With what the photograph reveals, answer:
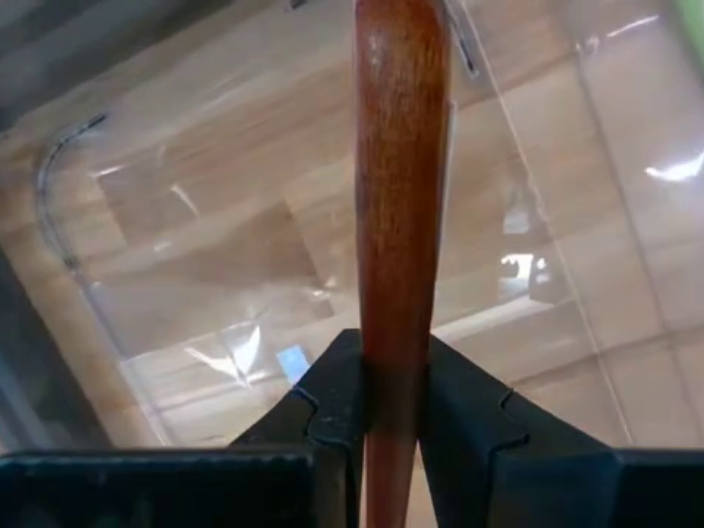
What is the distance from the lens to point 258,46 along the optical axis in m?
0.13

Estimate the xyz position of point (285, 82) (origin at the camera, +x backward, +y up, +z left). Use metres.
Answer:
(-0.135, 0.051, 0.019)

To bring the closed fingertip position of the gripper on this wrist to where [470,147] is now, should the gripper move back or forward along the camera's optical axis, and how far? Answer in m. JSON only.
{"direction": "forward", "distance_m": 0.024}

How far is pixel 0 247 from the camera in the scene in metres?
0.16

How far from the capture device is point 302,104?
136mm

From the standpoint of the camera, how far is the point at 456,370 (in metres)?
0.08

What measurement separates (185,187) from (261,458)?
0.13 m

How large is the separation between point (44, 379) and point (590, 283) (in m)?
0.18

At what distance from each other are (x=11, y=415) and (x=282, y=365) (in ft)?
0.32

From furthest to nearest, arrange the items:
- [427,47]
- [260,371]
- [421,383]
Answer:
[260,371]
[421,383]
[427,47]

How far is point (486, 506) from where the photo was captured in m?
0.06

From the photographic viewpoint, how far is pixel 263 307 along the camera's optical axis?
15.4cm

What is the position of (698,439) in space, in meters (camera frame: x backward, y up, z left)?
(-0.147, -0.054, -0.107)

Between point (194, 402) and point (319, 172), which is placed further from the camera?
point (194, 402)

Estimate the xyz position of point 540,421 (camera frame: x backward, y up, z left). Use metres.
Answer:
(-0.066, -0.022, -0.026)

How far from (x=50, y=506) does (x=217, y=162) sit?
0.12 m

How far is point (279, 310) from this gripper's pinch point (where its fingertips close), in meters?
0.06

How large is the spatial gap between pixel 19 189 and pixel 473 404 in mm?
161

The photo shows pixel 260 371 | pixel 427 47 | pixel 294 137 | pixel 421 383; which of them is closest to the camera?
pixel 427 47

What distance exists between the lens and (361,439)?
82 mm

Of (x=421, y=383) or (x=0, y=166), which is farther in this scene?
(x=0, y=166)

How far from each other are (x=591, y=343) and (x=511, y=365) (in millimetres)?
25

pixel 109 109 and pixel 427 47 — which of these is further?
pixel 109 109

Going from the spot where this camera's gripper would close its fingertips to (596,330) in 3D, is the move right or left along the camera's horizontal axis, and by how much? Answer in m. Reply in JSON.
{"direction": "right", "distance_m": 0.064}

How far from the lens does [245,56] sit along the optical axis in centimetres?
13.5

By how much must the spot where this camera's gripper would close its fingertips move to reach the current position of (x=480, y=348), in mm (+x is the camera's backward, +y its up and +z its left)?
(-39, -6, -31)

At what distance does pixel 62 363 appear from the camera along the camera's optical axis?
6.71 inches
